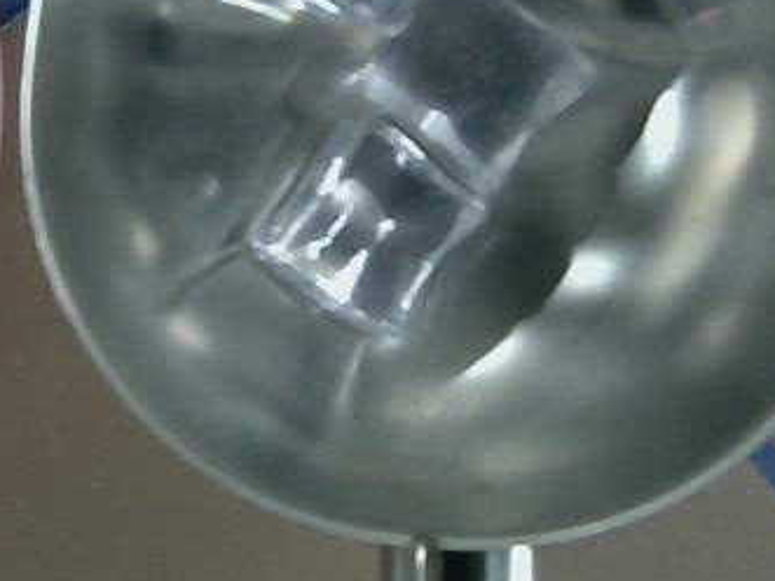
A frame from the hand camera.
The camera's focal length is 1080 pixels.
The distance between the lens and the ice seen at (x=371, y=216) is 0.13 metres.
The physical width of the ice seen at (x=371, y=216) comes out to 0.02 metres.
